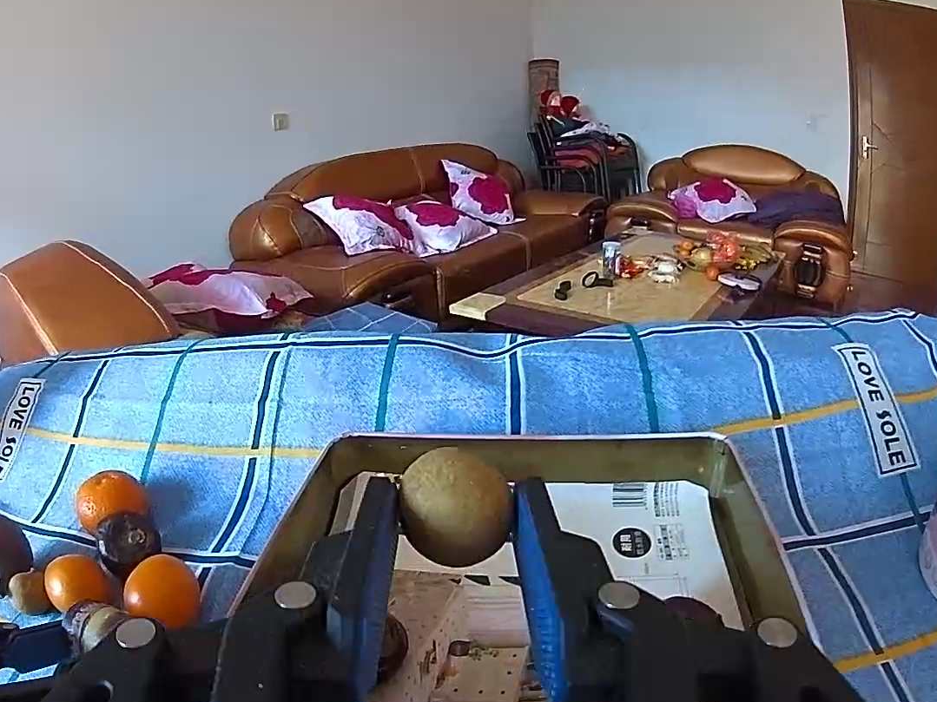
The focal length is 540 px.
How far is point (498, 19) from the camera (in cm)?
362.3
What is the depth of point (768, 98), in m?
3.117
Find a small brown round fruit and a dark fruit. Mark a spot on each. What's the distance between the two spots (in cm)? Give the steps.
Small brown round fruit: at (455, 499), depth ≈ 11.0 cm
Dark fruit: at (11, 558), depth ≈ 20.1 cm
Difference across the image ≈ 25.3 cm
Depth difference = 20.1 - 11.0 = 9.1 cm
Total distance = sqrt(difference across the image^2 + depth difference^2) = sqrt(25.3^2 + 9.1^2) = 26.9 cm
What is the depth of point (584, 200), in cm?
332.4
